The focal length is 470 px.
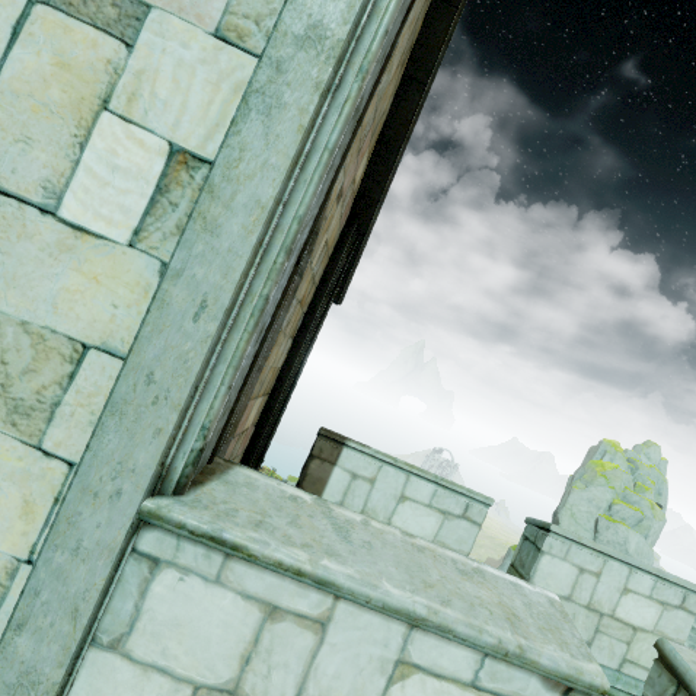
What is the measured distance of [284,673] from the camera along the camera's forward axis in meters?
1.93

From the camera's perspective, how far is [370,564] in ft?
6.86

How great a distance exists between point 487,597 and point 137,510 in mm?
1672

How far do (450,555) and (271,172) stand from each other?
2.11m

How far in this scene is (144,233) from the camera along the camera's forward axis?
2.00 m

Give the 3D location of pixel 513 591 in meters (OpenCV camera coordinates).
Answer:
(0.88, 1.30, 2.36)

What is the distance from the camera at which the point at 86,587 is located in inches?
73.5

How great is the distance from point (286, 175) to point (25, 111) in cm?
106

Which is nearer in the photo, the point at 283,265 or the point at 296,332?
the point at 283,265

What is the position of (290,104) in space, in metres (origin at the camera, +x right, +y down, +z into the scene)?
(-0.23, -0.98, 1.97)

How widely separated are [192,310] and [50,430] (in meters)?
0.76

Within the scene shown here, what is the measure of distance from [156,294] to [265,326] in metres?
0.58

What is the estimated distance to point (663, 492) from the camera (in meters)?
51.8

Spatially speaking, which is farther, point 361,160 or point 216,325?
point 361,160

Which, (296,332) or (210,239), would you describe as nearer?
(210,239)

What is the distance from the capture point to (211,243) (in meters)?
1.94

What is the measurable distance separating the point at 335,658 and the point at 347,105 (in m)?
2.40

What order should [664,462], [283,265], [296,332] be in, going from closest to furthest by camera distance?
[283,265] → [296,332] → [664,462]

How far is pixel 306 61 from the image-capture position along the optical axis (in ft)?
6.50

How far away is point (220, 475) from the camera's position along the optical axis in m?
2.33

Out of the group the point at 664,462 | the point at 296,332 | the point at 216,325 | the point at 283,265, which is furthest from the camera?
the point at 664,462

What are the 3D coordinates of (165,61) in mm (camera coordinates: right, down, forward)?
(-739, -1162, 2029)

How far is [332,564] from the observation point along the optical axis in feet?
6.50
